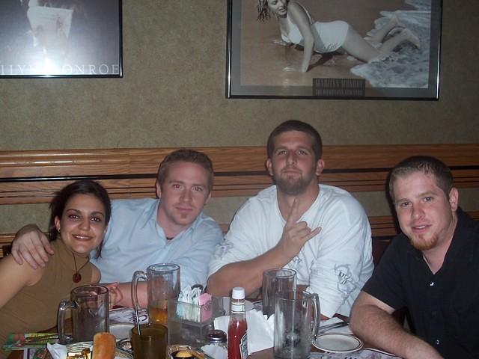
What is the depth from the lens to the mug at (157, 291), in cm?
183.2
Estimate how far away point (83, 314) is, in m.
1.557
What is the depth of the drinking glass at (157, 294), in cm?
183.2
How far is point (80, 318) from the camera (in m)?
1.557
